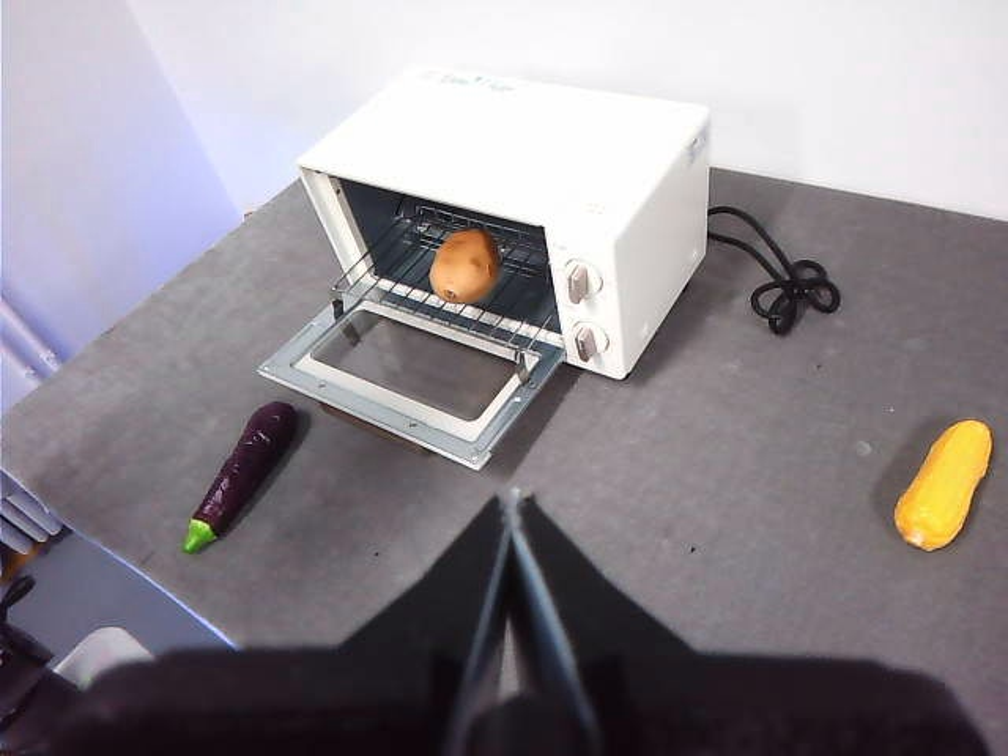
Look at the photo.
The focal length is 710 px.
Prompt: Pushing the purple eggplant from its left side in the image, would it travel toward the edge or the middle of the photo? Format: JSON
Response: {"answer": "the middle"}

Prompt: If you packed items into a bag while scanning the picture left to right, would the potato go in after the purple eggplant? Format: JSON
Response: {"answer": "yes"}

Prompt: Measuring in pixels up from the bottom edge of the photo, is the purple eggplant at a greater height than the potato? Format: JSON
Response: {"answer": "no"}

